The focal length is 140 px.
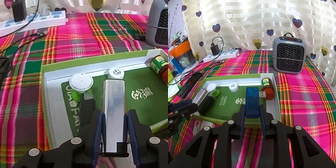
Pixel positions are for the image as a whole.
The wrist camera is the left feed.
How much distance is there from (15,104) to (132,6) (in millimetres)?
526

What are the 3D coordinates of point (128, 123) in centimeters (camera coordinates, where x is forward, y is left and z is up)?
(10.4, -3.4, -3.2)

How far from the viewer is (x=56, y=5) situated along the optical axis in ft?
1.475

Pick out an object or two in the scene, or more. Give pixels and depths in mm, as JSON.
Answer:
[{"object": "silver metal bar", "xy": [114, 105], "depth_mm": 123}, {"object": "green box", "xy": [58, 65], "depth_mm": 227}, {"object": "white charger", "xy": [126, 167], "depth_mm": 130}]

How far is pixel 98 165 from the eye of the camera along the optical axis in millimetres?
133

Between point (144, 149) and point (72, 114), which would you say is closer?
point (144, 149)

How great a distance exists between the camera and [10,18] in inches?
17.76

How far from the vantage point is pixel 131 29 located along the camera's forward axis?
0.394 meters

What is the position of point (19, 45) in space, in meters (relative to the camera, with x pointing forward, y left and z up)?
(0.333, 0.175, 0.098)

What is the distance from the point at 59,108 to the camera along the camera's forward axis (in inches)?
8.09

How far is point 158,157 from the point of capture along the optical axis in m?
0.057

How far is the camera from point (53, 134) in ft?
0.561

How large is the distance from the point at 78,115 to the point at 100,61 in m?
0.103

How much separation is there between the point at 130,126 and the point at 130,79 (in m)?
0.162

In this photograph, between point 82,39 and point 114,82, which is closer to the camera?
point 114,82

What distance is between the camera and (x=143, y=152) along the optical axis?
6.6 cm

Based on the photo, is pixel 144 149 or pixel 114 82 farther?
pixel 114 82

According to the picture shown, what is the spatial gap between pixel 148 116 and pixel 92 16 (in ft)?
1.311
